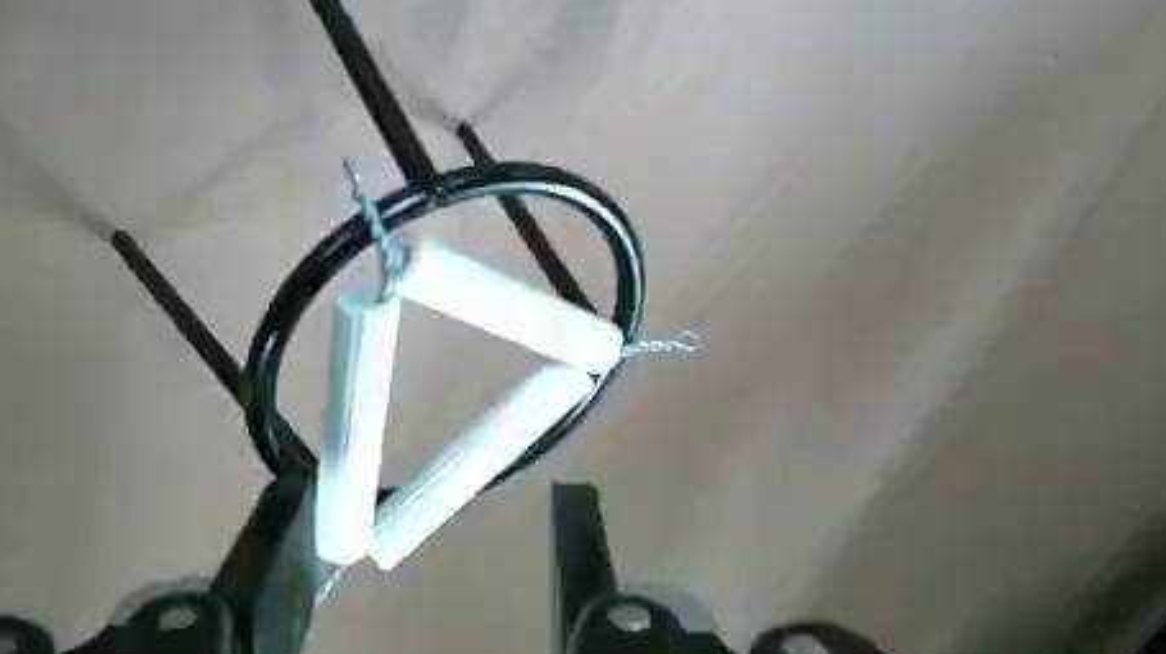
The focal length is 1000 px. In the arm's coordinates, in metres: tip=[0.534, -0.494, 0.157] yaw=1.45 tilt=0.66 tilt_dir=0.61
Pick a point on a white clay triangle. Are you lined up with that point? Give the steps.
White clay triangle: pixel (488, 309)
Spot straight below the gripper: (203, 109)
Offset right in the picture ≈ 0.022 m
Offset up in the picture ≈ 0.019 m (as if seen from straight overhead; perspective puts the point's pixel below the landing spot)
Picture right, in the arm's axes = (cos(yaw), sin(yaw)) = (cos(1.45), sin(1.45)) = (0.121, 0.993)
Picture up, in the arm's axes = (-sin(yaw), cos(yaw)) = (-0.993, 0.121)
Move = offset right * picture right + offset up * picture up = 0.022 * (0.121, 0.993) + 0.019 * (-0.993, 0.121) = (-0.016, 0.024) m
New position = tip + move = (0.534, -0.494) + (-0.016, 0.024) = (0.518, -0.470) m
Distance to move = sqrt((-0.016)^2 + 0.024^2) = 0.029 m
Lined up (within 0.02 m)? 0.029 >= 0.02, so no
